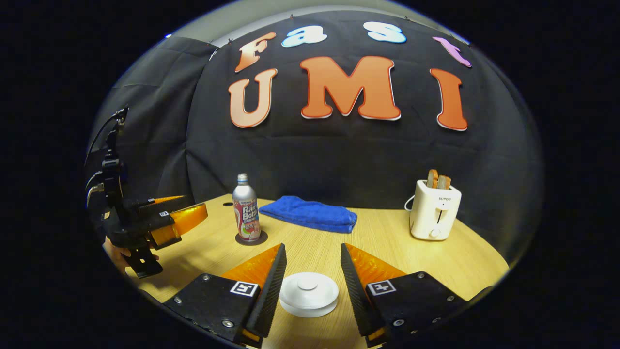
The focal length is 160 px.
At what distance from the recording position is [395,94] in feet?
1.39

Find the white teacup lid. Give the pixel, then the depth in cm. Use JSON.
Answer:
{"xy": [308, 292], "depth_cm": 15.8}

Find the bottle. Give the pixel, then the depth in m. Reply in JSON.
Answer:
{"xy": [246, 208], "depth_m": 0.345}

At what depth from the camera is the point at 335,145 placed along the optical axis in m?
0.57

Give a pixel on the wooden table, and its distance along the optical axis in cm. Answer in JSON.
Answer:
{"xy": [387, 242], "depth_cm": 36.1}

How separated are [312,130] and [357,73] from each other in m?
0.33

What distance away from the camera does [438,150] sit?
1.399 ft

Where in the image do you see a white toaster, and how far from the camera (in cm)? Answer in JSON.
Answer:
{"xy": [434, 211], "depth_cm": 30.2}

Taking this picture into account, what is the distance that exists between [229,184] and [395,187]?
2.776ft

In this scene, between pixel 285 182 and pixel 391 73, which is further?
pixel 285 182

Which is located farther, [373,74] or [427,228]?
[373,74]

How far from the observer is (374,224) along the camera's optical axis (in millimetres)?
481

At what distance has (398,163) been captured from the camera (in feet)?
1.68

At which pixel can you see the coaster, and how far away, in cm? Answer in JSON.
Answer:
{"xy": [258, 241], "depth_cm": 37.8}

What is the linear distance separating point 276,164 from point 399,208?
578 mm

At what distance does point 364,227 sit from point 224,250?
16.80 inches

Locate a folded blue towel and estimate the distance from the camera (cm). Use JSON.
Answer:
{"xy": [307, 214], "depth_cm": 51.8}

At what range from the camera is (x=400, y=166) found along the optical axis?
0.51m

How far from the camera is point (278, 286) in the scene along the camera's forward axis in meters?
0.10

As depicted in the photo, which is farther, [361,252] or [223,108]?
[223,108]

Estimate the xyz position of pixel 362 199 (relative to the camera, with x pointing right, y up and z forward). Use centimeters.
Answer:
(21.2, -9.8, 60.9)

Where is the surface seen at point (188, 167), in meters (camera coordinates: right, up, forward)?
(-0.788, 0.076, 0.763)

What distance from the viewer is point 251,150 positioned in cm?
69.4
